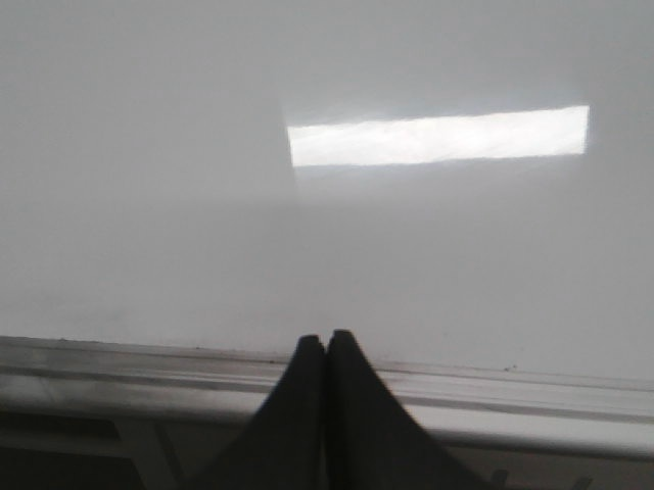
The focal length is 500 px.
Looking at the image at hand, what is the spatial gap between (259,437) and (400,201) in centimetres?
10.8

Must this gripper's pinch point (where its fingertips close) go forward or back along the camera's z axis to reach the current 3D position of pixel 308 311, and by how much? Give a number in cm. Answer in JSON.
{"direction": "forward", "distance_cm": 4.6}

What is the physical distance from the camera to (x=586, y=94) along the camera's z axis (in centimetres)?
17.2

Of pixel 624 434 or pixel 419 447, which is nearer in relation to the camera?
pixel 419 447

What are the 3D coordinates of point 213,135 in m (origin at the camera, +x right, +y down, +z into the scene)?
(-0.041, -0.035, 0.175)

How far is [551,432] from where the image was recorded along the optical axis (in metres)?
0.139

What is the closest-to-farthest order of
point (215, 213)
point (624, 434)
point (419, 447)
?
point (419, 447) < point (624, 434) < point (215, 213)

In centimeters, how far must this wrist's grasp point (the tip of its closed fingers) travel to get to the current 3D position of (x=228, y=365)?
5.4

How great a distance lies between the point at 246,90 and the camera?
0.587 ft

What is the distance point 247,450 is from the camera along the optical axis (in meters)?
0.070

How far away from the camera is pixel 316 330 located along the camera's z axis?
0.534 ft

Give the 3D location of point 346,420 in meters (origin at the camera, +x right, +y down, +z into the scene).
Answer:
(0.002, 0.029, 0.079)

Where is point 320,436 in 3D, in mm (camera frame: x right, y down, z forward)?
(-2, 31, 76)

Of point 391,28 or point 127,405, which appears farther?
point 391,28

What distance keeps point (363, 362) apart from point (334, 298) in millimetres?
67

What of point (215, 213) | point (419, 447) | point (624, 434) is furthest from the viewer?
point (215, 213)

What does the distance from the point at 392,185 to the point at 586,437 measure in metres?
0.092

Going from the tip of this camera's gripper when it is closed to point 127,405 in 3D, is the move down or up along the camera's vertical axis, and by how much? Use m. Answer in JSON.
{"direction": "down", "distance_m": 0.020}

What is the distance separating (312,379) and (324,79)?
0.120 meters

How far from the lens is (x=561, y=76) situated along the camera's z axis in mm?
174

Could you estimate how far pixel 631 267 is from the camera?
15.9 cm

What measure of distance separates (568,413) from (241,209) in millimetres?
116

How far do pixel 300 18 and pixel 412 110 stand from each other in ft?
0.180

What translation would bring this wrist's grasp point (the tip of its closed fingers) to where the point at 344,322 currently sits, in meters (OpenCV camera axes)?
(0.004, -0.003, 0.046)

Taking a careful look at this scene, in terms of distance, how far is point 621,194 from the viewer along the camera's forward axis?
16.4 cm

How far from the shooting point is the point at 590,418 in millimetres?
140

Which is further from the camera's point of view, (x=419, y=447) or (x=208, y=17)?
(x=208, y=17)
